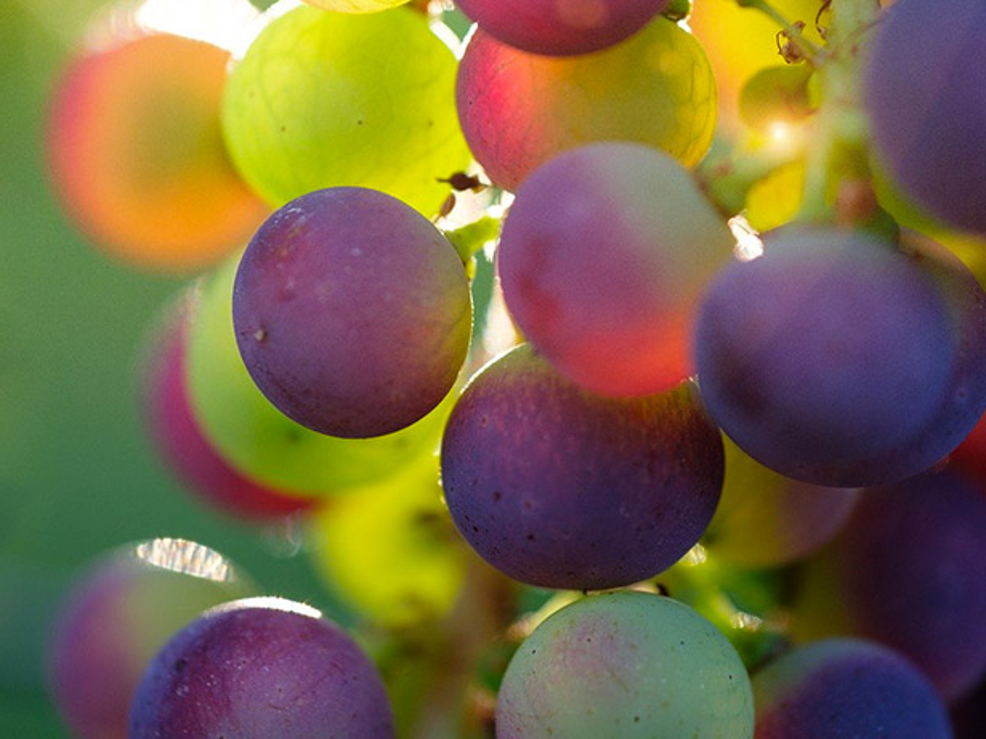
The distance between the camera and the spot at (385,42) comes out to 0.12m.
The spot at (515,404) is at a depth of 0.11m.
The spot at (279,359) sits 0.11m from the camera.
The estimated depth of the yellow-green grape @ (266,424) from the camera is 0.13m.
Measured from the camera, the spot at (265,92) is 0.13m away.
